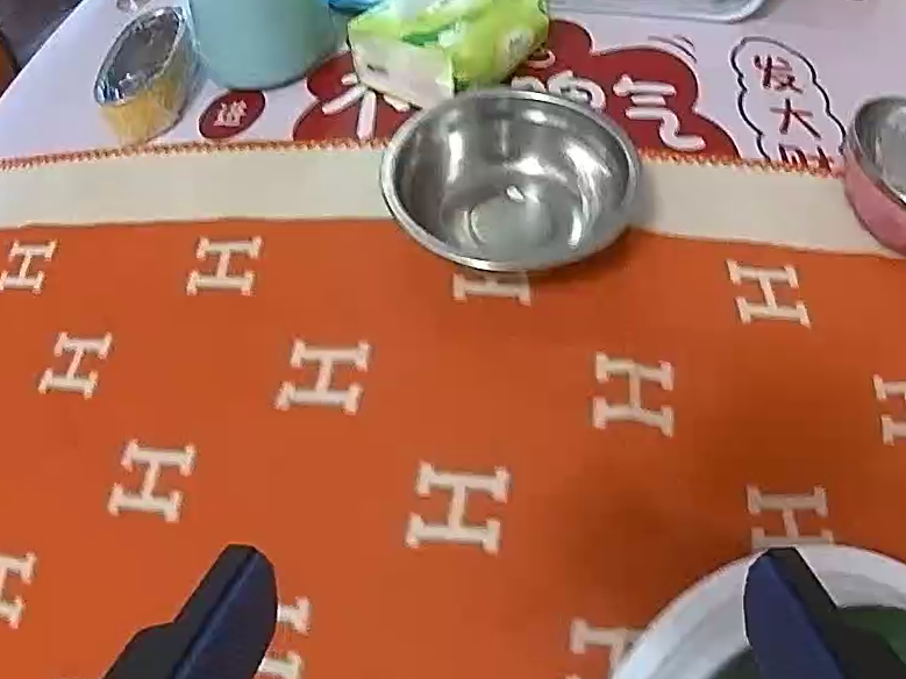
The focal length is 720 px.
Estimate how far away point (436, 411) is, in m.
0.385
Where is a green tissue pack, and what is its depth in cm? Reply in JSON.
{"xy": [449, 29], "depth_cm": 46.8}
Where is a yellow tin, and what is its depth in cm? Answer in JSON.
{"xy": [143, 76], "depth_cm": 48.1}
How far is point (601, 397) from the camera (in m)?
0.388
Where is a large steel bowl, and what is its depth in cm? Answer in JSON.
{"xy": [513, 180], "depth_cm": 46.5}
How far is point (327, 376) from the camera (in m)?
0.397
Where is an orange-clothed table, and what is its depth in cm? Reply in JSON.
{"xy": [275, 395], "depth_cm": 39.0}
